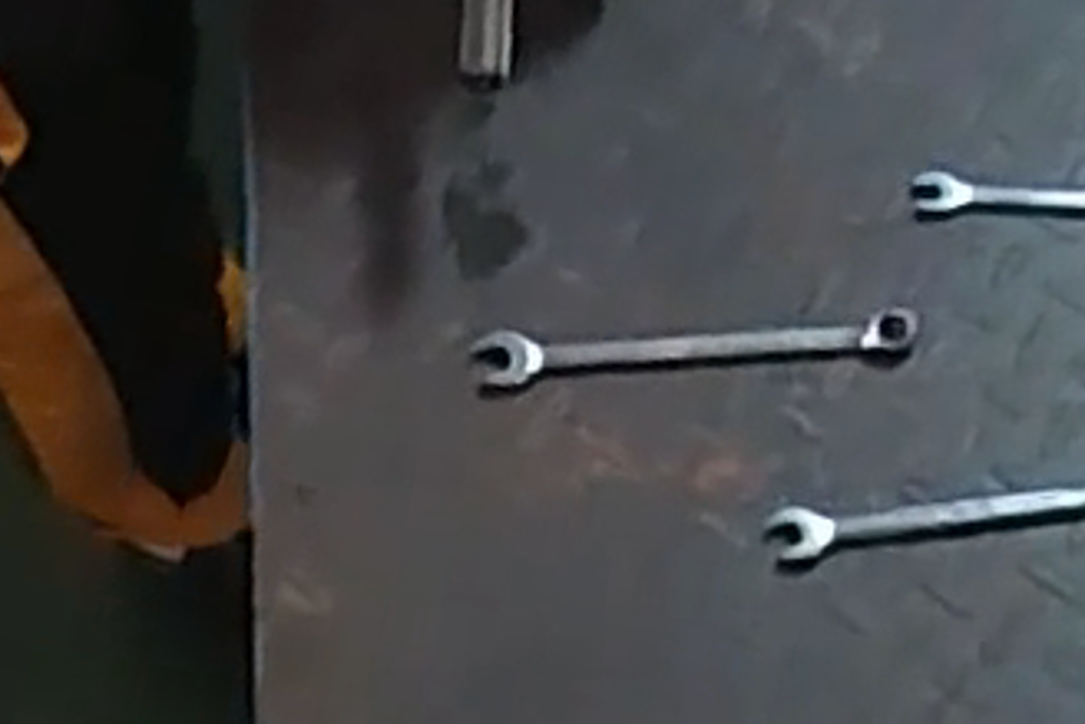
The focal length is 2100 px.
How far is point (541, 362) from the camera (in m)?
0.83
